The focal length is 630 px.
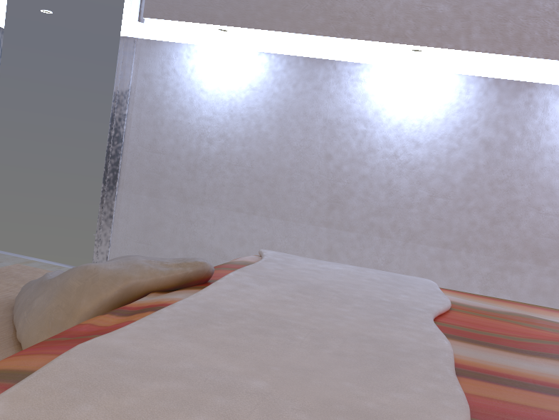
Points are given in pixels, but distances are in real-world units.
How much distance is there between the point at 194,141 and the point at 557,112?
1.76 metres

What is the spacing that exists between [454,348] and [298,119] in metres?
2.21

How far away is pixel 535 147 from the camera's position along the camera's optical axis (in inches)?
118

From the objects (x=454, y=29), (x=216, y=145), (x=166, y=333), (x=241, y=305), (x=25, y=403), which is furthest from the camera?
(x=216, y=145)

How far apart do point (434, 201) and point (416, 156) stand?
0.24 meters

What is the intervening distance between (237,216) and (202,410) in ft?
8.78

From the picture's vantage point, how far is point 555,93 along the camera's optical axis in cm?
298

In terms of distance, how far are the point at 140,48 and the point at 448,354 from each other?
2.79 meters

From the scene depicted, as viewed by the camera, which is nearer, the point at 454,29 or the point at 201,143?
the point at 454,29

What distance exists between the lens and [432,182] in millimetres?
3105

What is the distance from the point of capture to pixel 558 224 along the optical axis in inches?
118

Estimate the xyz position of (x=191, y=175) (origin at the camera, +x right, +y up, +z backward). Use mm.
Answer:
(-472, 182, -3358)

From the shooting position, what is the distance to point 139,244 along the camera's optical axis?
344 centimetres

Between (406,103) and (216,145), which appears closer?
(406,103)

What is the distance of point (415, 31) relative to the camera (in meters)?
2.88

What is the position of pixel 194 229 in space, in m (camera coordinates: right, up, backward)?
(-0.46, -0.11, -3.37)

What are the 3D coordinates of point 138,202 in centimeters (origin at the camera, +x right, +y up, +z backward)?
(-77, 4, -343)

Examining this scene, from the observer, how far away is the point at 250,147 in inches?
129

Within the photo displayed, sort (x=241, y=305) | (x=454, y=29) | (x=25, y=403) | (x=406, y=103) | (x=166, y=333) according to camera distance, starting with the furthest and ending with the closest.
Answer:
(x=406, y=103)
(x=454, y=29)
(x=241, y=305)
(x=166, y=333)
(x=25, y=403)

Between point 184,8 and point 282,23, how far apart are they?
1.64ft

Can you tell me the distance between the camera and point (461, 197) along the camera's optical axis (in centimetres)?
308

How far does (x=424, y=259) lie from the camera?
10.3 ft

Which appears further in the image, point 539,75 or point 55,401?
point 539,75
